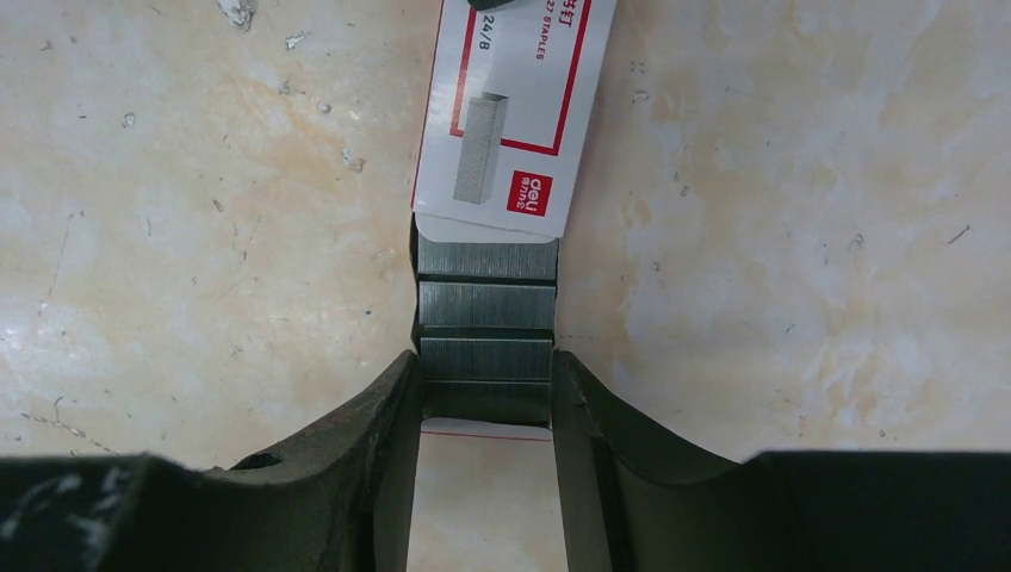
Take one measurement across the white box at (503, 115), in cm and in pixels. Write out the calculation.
Real span ≈ 3.8 cm
Edge pixels: (428, 104), (586, 128)
Span in pixels = sqrt((586 - 428)^2 + (128 - 104)^2) = 160 px
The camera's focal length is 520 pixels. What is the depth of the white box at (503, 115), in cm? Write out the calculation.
Distance from the camera = focal length * real span / span in pixels = 520 * 3.8 / 160 = 12.3 cm
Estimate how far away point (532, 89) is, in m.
0.121
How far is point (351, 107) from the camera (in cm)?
13.1
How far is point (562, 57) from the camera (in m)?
0.120
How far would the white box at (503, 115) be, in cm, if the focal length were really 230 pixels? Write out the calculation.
Distance from the camera = focal length * real span / span in pixels = 230 * 3.8 / 160 = 5.5 cm
